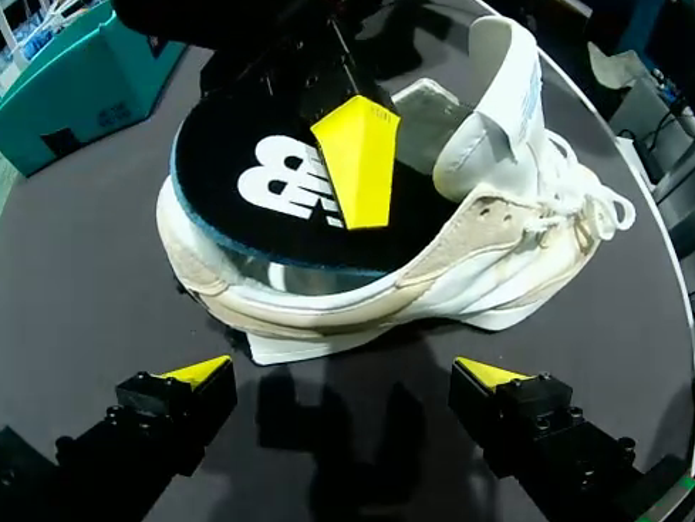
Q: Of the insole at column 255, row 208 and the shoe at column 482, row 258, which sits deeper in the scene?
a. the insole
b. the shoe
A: b
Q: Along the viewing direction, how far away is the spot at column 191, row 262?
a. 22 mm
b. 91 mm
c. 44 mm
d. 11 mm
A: b
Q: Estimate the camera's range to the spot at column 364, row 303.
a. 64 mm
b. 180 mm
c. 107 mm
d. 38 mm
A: c
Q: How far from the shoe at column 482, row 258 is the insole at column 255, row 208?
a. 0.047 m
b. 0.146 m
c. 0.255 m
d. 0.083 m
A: d
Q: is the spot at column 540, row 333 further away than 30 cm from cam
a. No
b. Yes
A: a
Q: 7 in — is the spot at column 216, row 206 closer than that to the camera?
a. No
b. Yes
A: b
